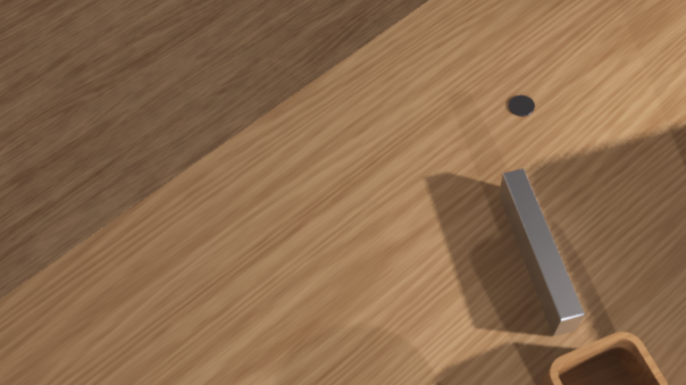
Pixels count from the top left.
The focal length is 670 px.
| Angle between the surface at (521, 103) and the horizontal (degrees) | 0 |
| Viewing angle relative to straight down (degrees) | 32 |
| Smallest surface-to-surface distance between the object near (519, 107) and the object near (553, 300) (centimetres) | 8.4 |
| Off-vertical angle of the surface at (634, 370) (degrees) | 1 |
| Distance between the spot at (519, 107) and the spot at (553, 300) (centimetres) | 21.9 |
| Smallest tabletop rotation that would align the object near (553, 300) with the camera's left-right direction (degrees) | 78 |
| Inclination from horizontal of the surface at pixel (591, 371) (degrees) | 1 |
